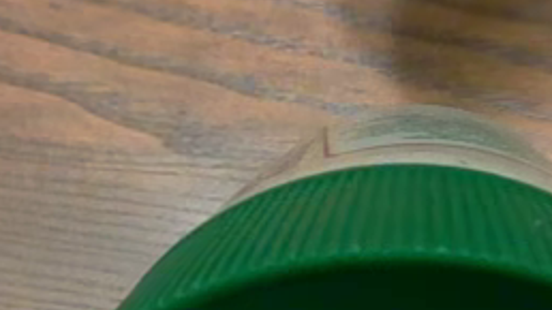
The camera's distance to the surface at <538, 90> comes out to 18.9cm.
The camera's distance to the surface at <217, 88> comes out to 21.0cm.
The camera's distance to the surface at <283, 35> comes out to 20.3cm.
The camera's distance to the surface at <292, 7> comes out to 20.1cm.
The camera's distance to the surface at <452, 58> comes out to 19.3cm.
